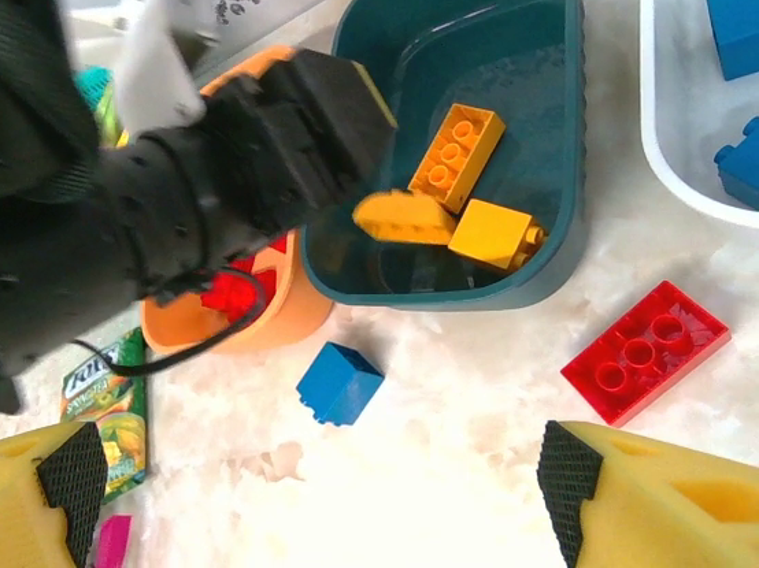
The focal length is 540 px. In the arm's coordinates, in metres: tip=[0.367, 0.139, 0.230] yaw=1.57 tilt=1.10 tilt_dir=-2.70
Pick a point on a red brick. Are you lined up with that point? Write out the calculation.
Red brick: at (644, 349)
Going straight down, the gripper lands at: (632, 493)
Gap right in the picture ≈ 0.024 m
Gap up in the picture ≈ 0.057 m
Picture right, in the arm's axes = (cos(yaw), sin(yaw)) = (cos(1.57), sin(1.57)) = (0.001, 1.000)
Picture up, in the arm's axes = (-sin(yaw), cos(yaw)) = (-1.000, 0.001)
Move = gap right * picture right + gap up * picture up = 0.024 * (0.001, 1.000) + 0.057 * (-1.000, 0.001) = (-0.057, 0.024) m
New position = tip + move = (0.367, 0.139) + (-0.057, 0.024) = (0.310, 0.163) m
Distance to move = sqrt((-0.057)^2 + 0.024^2) = 0.062 m
Lined up (within 0.02 m)? 0.062 >= 0.02, so no
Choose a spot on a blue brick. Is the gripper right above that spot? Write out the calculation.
Blue brick: at (339, 383)
Going straight down, the gripper lands at: (632, 493)
Gap right in the picture ≈ -0.140 m
Gap up in the picture ≈ 0.065 m
Picture right, in the arm's axes = (cos(yaw), sin(yaw)) = (cos(1.57), sin(1.57)) = (0.001, 1.000)
Picture up, in the arm's axes = (-sin(yaw), cos(yaw)) = (-1.000, 0.001)
Move = gap right * picture right + gap up * picture up = -0.140 * (0.001, 1.000) + 0.065 * (-1.000, 0.001) = (-0.065, -0.140) m
New position = tip + move = (0.367, 0.139) + (-0.065, -0.140) = (0.302, -0.001) m
Distance to move = sqrt((-0.065)^2 + (-0.140)^2) = 0.154 m
Lined up (within 0.02 m)? 0.154 >= 0.02, so no
